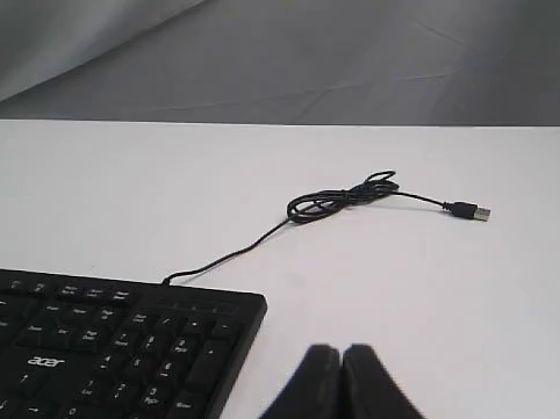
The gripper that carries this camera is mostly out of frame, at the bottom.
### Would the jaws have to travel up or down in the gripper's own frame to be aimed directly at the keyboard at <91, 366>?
down

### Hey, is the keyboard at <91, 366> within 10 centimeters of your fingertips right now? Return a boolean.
false

